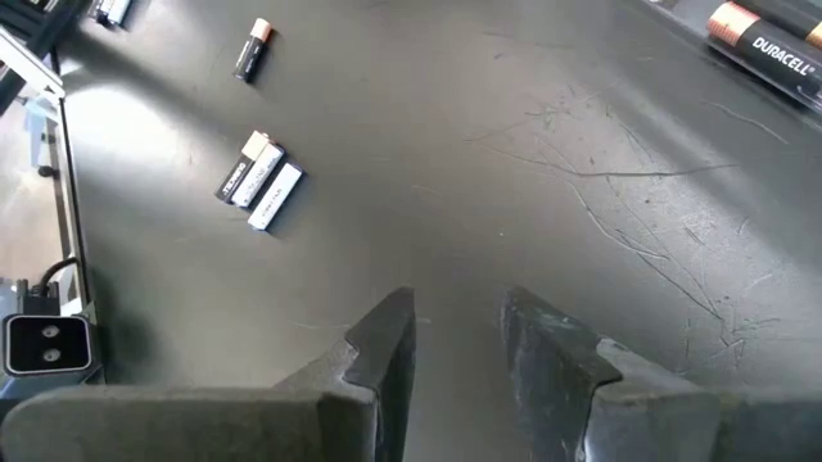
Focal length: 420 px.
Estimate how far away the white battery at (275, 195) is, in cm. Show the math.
Physical size: about 4.4 cm
Edge pixels: (254, 228), (295, 166)
Size in the image = sqrt((295 - 254)^2 + (228 - 166)^2) = 74 px
Distance from the camera = focal length * physical size / size in the image = 420 * 4.4 / 74 = 25.0 cm
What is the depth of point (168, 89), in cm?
34.3
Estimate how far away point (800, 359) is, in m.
0.123
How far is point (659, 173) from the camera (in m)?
0.155
